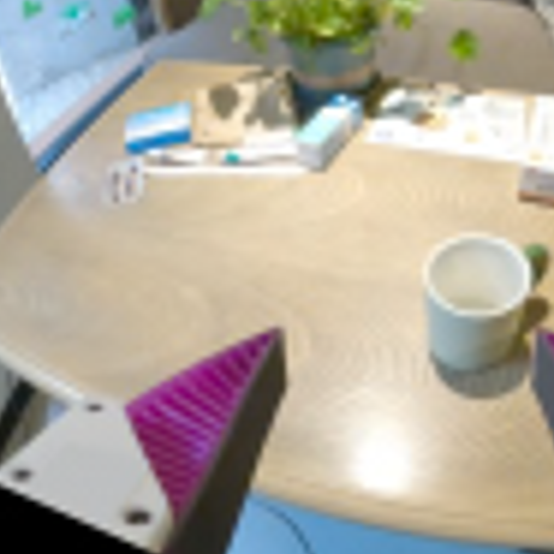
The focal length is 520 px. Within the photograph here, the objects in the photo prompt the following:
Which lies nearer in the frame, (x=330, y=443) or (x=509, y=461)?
(x=509, y=461)

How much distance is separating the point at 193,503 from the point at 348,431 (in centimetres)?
37.1

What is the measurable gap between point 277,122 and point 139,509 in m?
0.697

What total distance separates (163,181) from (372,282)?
33.7 cm

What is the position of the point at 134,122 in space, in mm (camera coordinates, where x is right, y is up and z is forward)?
(-230, 223, 765)

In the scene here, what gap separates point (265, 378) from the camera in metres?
0.145

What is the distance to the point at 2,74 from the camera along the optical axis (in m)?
1.200

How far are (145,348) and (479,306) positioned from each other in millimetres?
337

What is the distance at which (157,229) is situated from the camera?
0.651 m

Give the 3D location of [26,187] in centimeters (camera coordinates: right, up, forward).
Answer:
(-61.9, 16.9, 114.8)

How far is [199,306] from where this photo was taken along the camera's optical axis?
561 mm

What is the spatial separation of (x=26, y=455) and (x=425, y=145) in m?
0.654

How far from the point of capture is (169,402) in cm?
12.5

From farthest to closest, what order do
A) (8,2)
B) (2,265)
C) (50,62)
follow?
(50,62), (8,2), (2,265)

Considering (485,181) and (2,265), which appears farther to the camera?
(2,265)

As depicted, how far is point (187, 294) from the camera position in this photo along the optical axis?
575 mm

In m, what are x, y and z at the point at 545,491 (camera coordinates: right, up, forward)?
(0.200, -0.191, 0.364)

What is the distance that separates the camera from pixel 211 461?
10.4 cm

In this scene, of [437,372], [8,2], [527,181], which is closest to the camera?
[437,372]

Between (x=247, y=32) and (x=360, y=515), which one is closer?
(x=360, y=515)

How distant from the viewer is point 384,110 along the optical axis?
0.731 metres

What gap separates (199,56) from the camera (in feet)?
4.162

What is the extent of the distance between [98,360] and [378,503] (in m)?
0.315
